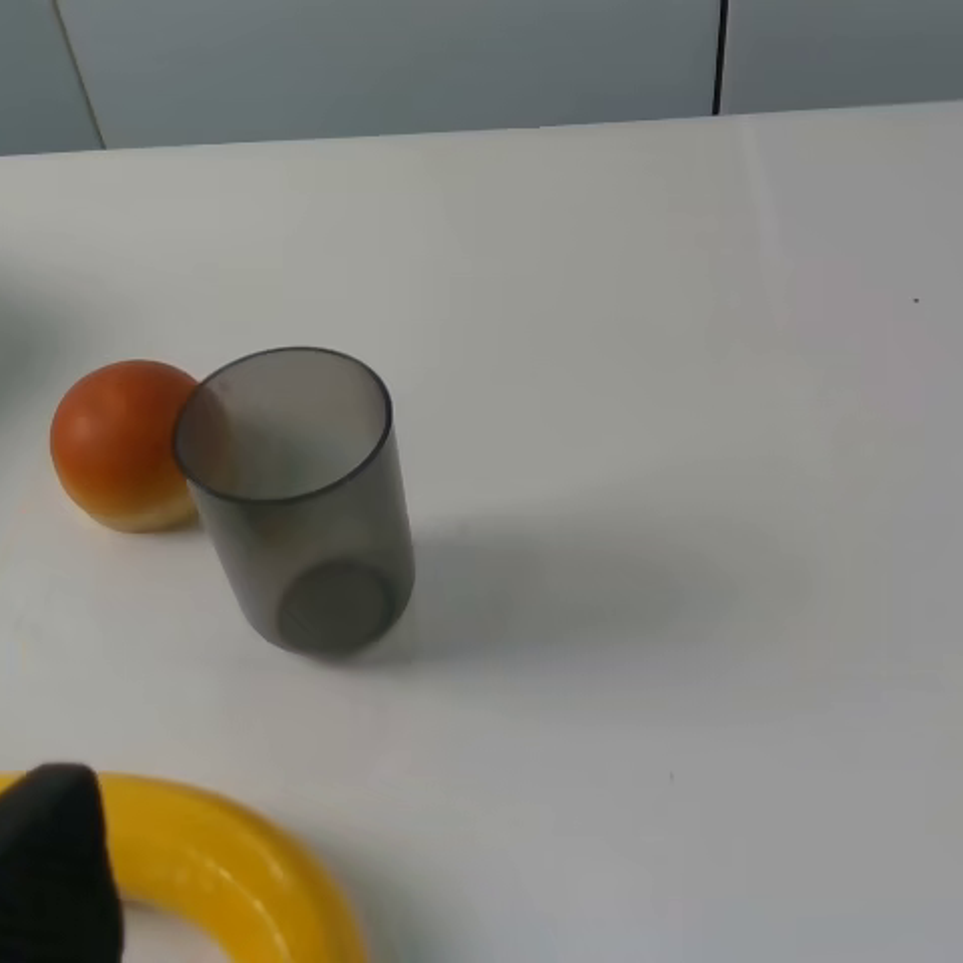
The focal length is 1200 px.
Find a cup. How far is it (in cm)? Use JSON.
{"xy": [299, 504], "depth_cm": 36.7}
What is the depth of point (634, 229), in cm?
60.4
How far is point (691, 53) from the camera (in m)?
0.751
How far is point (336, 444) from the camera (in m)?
0.423
